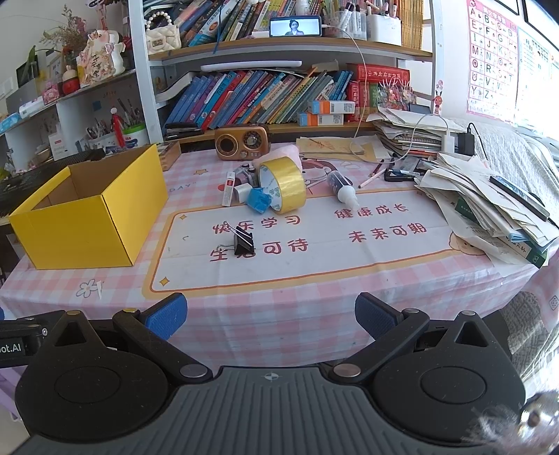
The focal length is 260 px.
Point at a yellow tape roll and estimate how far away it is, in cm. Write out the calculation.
Position in the image: (282, 180)
Endpoints: (274, 159), (291, 210)
Size in pixels = √((291 − 274)² + (210 − 159)²) = 54 px
Actual size ≈ 8.4 cm
Depth = focal length × actual size / size in pixels = 260 × 8.4 / 54 = 40.4 cm
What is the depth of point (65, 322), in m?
0.07
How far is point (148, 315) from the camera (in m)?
0.09
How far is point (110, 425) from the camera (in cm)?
3.4
